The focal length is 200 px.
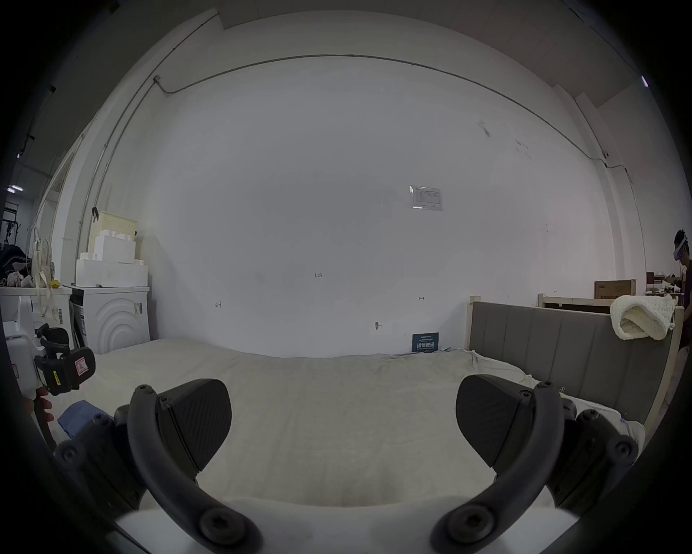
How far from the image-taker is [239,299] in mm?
1125

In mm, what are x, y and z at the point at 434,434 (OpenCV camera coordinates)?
(234, 419, 410)

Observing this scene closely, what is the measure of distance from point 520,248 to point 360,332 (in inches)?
54.51

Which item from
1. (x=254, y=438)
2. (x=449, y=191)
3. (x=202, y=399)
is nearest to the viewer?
(x=202, y=399)

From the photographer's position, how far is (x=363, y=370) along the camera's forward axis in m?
0.883

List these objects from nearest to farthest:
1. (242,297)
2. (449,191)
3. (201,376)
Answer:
(201,376)
(242,297)
(449,191)

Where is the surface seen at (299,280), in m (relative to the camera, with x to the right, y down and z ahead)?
(-0.265, 0.016, 1.143)

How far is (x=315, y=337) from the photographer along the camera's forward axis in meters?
1.130

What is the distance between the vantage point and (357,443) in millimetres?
406

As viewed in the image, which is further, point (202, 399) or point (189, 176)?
point (189, 176)

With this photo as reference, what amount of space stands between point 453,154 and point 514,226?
28.78 inches

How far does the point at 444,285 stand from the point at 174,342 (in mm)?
1750

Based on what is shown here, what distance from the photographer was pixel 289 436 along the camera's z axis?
0.419m

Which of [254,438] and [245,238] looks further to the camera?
[245,238]

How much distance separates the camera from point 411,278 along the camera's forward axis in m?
1.171

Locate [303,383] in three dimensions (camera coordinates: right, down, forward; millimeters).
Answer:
(-172, 425, 744)

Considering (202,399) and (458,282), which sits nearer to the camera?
(202,399)

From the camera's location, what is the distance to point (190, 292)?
3.655ft

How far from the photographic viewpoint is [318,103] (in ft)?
3.908

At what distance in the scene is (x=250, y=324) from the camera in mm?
1120

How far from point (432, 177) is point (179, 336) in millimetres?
2071

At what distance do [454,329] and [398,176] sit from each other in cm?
104.6

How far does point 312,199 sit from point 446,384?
1.177 meters
